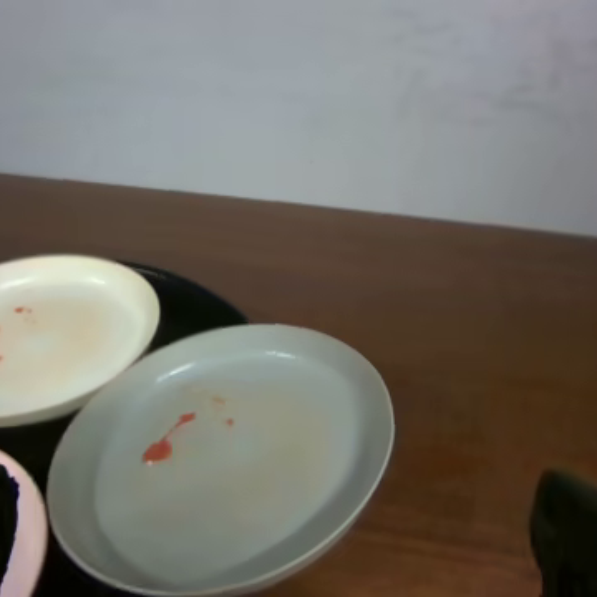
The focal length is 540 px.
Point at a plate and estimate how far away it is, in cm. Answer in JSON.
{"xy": [221, 456], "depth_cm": 30.2}
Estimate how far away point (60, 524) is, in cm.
25.9
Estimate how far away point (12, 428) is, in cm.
33.7
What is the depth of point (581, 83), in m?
0.525
